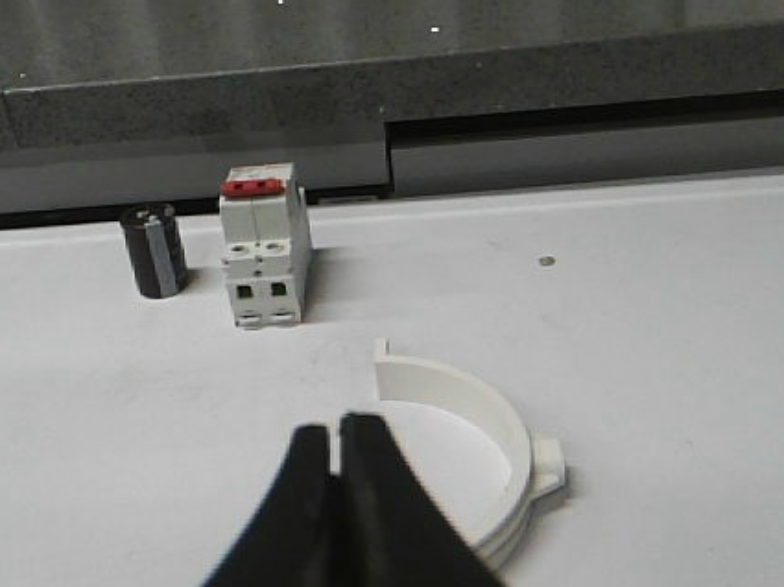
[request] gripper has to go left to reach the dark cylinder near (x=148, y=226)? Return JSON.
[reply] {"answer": true}
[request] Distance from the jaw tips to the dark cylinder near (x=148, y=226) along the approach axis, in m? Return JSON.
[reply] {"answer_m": 0.360}
